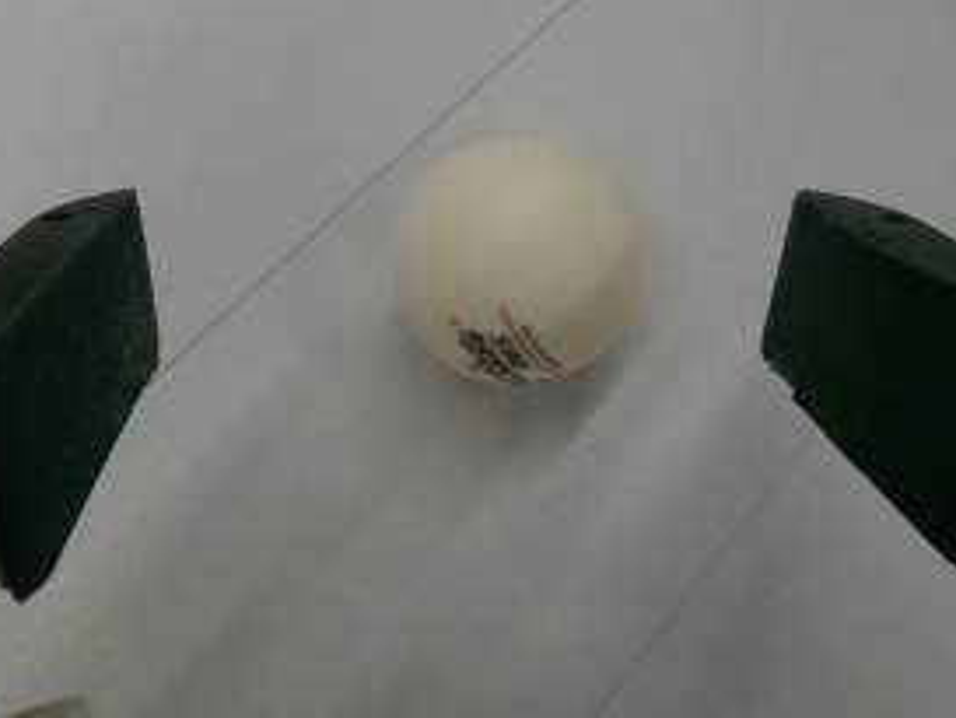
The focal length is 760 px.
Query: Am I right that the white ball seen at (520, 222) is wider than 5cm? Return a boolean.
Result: false
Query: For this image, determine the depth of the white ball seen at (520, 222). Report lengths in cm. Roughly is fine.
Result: 11cm
